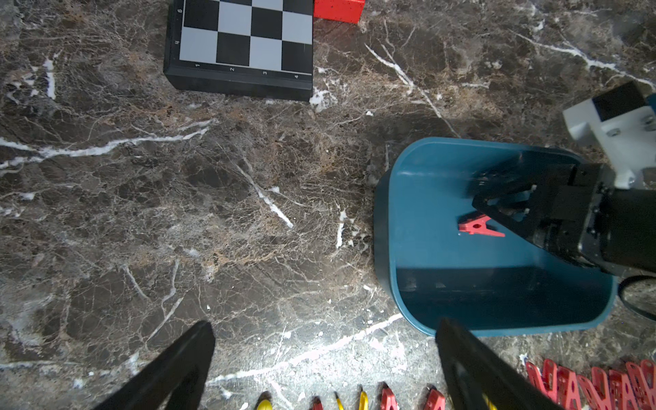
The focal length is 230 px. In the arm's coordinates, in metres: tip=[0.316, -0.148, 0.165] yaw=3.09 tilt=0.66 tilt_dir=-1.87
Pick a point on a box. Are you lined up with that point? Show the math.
Box: at (426, 170)
Going straight down, the gripper lands at: (295, 276)
Offset right in the image ~ 0.153 m
Offset up in the image ~ 0.110 m
Image right, in the arm's axes = (cos(yaw), sin(yaw)) = (cos(3.09), sin(3.09)) = (-0.999, 0.052)
Image up, in the arm's axes = (-sin(yaw), cos(yaw)) = (-0.052, -0.999)
Move = offset right * image right + offset up * image up = 0.153 * (-0.999, 0.052) + 0.110 * (-0.052, -0.999) = (-0.159, -0.102) m
Target = tip + move = (0.316, -0.148) + (-0.159, -0.102) = (0.157, -0.250) m
Length of the move = sqrt((-0.159)**2 + (-0.102)**2) = 0.189 m
Lined up (within 0.02 m)? 0.189 >= 0.02, so no
